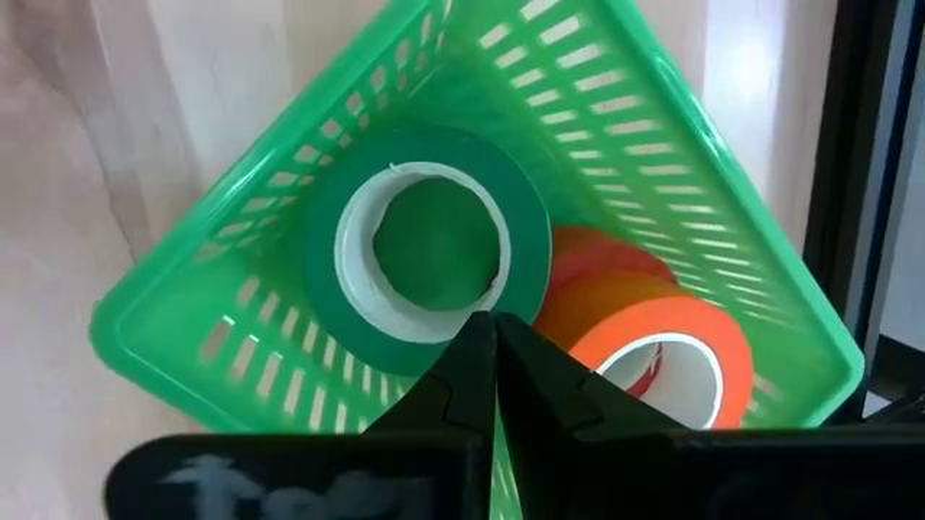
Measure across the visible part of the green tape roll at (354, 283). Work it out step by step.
Actual size: about 6.5 cm
Opposite edges: (308, 295), (534, 188)
Size in the image = sqrt((534 - 308)^2 + (295 - 188)^2) = 250 px
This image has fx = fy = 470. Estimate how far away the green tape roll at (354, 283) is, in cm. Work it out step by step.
Distance = focal length * actual size / size in the image = 470 * 6.5 / 250 = 12.2 cm
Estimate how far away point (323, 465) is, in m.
0.036
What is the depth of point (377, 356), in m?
0.124
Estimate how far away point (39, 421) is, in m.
0.138
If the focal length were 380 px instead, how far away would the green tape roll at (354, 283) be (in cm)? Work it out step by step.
Distance = focal length * actual size / size in the image = 380 * 6.5 / 250 = 9.9 cm
